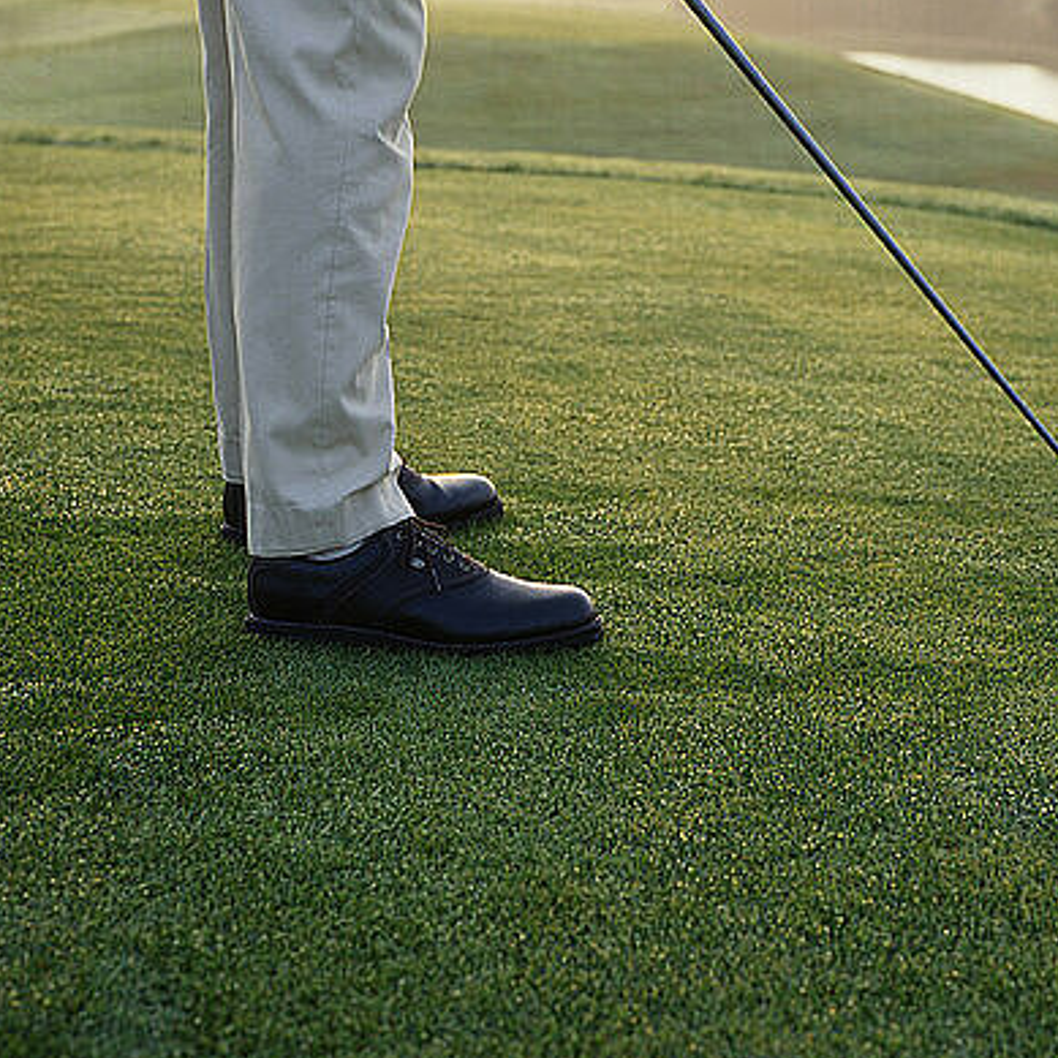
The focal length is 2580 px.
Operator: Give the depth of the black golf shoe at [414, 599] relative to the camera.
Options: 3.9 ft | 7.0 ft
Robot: 7.0 ft
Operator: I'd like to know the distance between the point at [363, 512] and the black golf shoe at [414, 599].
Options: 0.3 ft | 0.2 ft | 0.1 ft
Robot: 0.3 ft
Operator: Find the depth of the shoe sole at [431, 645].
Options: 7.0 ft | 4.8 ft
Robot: 7.0 ft
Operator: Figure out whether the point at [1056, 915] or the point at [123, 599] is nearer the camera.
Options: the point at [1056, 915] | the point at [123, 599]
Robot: the point at [1056, 915]
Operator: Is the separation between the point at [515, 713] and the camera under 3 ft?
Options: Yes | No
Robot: No
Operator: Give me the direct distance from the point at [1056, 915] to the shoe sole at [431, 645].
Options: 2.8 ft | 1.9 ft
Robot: 1.9 ft
